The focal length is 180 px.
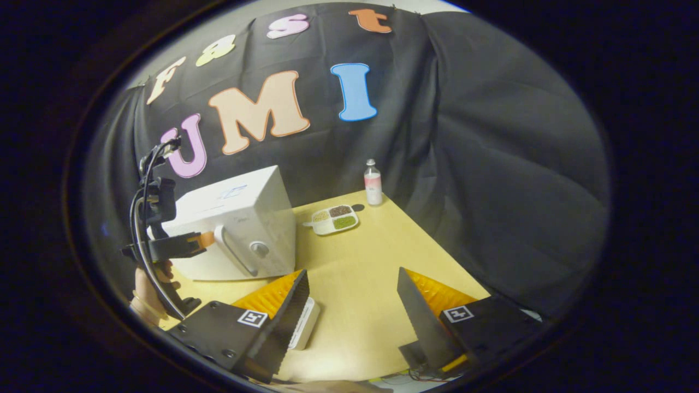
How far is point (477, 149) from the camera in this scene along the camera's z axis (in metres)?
0.557

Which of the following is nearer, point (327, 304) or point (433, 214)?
point (327, 304)

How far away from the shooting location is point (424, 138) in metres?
0.743

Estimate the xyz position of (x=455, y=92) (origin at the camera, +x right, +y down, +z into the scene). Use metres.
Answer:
(0.466, -0.543, 0.512)

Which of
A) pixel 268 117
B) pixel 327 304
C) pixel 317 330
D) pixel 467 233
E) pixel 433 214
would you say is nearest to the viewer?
pixel 317 330

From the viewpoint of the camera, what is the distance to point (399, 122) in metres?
0.665

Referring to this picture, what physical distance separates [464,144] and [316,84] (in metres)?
0.673

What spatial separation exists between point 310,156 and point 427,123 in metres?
0.572

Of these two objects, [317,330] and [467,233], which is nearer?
[317,330]

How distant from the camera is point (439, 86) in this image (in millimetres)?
565

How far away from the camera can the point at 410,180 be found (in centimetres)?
85.6

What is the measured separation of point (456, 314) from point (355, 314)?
0.974ft

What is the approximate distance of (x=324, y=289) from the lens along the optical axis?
1.166ft

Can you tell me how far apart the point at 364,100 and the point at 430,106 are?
0.324 metres

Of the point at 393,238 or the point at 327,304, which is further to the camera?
the point at 393,238

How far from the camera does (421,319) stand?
0.077 metres

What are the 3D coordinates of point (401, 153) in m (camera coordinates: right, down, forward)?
(0.241, -0.251, 0.756)

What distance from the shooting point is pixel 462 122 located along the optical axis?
567 mm

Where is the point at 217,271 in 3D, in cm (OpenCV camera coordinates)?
(-36.3, 21.8, 34.3)

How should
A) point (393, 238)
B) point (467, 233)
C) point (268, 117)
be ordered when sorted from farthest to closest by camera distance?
point (467, 233) > point (268, 117) > point (393, 238)

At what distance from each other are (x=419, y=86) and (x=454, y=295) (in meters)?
0.877

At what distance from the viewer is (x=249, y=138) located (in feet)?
1.809

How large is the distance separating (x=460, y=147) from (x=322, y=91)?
642mm
